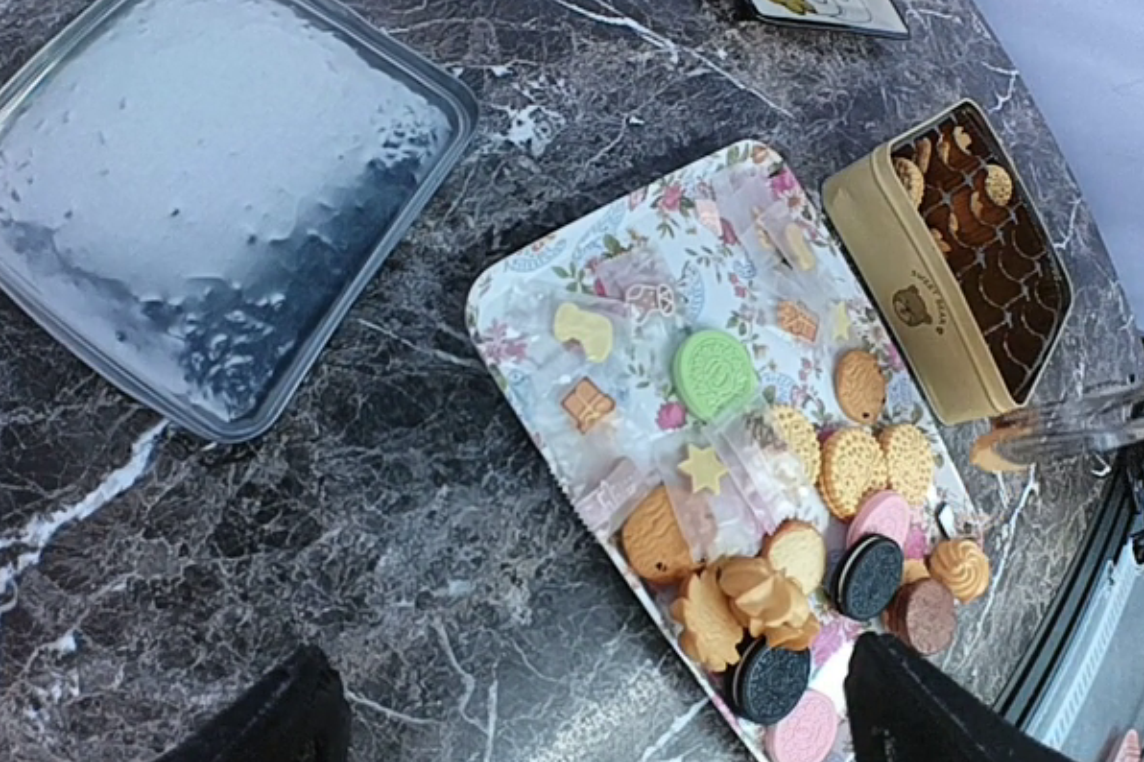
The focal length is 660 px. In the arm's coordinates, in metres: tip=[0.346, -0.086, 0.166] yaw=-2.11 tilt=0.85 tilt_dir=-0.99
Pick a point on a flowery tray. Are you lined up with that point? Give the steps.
Flowery tray: at (546, 304)
Where the gripper would land if lowered straight down: (411, 605)
Error right in the image ≈ 0.049 m
Error up in the image ≈ 0.123 m
Image right, in the arm's axes = (cos(yaw), sin(yaw)) = (cos(-2.11), sin(-2.11)) = (-0.513, -0.858)
Image up, in the arm's axes = (-sin(yaw), cos(yaw)) = (0.858, -0.513)
Move = error right × image right + error up × image up = 0.049 × (-0.513, -0.858) + 0.123 × (0.858, -0.513) = (0.080, -0.105) m
New position = tip + move = (0.346, -0.086) + (0.080, -0.105) = (0.426, -0.191) m
Distance to move = √(0.080² + (-0.105)²) = 0.132 m
Lined up (within 0.02 m)? 0.132 ≥ 0.02, so no
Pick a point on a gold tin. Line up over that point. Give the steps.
Gold tin: at (868, 235)
Where the gripper would land if lowered straight down: (411, 605)
Error right in the image ≈ 0.246 m
Error up in the image ≈ 0.193 m
Image right, in the arm's axes = (cos(yaw), sin(yaw)) = (cos(-2.11), sin(-2.11)) = (-0.513, -0.858)
Image up, in the arm's axes = (-sin(yaw), cos(yaw)) = (0.858, -0.513)
Move = error right × image right + error up × image up = 0.246 × (-0.513, -0.858) + 0.193 × (0.858, -0.513) = (0.039, -0.310) m
New position = tip + move = (0.346, -0.086) + (0.039, -0.310) = (0.385, -0.396) m
Distance to move = √(0.039² + (-0.310)²) = 0.312 m
Lined up already (within 0.02 m)? 0.312 ≥ 0.02, so no
